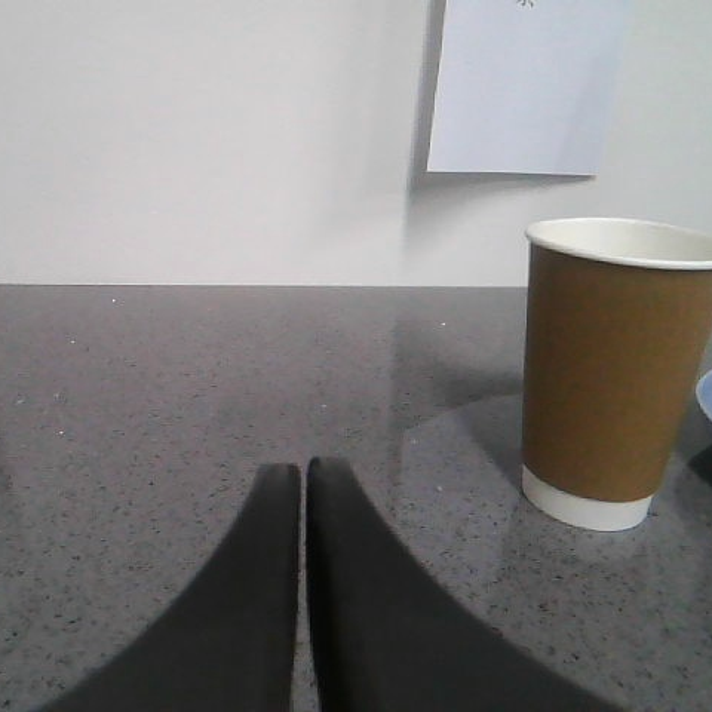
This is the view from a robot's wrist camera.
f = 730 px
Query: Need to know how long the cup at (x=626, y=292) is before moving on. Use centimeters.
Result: 15 centimeters
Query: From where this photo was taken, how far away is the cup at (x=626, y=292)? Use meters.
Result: 0.29 meters
